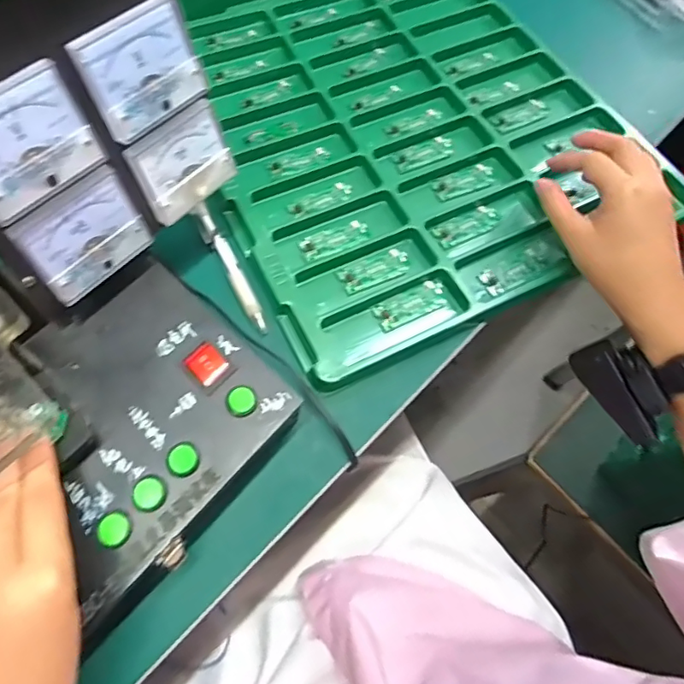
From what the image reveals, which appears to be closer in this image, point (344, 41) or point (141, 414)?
point (141, 414)

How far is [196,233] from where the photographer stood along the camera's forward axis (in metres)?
0.40

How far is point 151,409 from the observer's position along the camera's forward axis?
30.8cm

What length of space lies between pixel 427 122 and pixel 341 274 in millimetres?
185

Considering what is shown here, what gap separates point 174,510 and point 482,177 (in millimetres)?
359

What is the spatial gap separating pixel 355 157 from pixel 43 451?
0.33 meters

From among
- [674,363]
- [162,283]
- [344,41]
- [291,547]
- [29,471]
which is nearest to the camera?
[29,471]

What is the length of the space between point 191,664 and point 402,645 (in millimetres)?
203

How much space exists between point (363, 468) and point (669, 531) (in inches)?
11.50

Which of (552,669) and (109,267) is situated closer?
(109,267)

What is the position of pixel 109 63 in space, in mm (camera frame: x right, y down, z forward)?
(-121, -145, 242)

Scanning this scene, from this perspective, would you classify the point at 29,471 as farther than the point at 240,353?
No

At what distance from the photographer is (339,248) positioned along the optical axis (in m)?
0.42

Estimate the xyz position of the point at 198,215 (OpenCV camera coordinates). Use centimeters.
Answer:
(-11.9, -10.6, 40.9)

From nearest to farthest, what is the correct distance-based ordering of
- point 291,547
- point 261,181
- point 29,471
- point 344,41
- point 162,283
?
point 29,471
point 162,283
point 261,181
point 344,41
point 291,547

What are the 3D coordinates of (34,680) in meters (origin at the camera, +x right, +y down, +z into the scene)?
(-0.122, 0.130, 0.217)

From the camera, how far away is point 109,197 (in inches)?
11.14

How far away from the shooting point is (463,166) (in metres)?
0.47

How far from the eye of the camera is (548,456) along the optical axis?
2.301 ft

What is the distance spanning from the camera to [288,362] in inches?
14.92

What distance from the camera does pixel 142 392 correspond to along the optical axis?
31.0 cm

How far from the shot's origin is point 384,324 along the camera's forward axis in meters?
0.40

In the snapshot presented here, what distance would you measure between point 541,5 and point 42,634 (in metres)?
0.85
